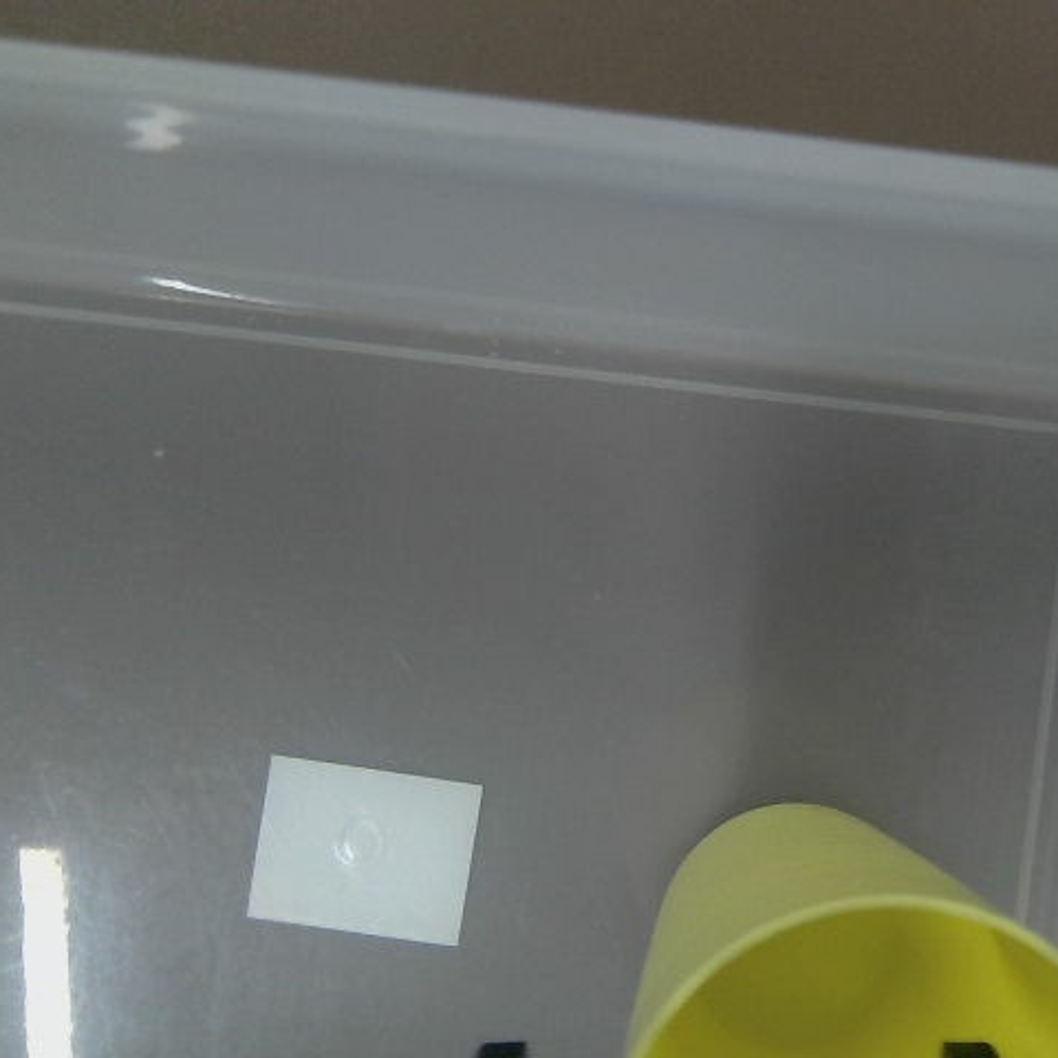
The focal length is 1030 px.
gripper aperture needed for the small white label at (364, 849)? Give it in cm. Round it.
Somewhere near 4 centimeters.

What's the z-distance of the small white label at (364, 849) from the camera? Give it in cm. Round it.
The depth is 22 centimeters.

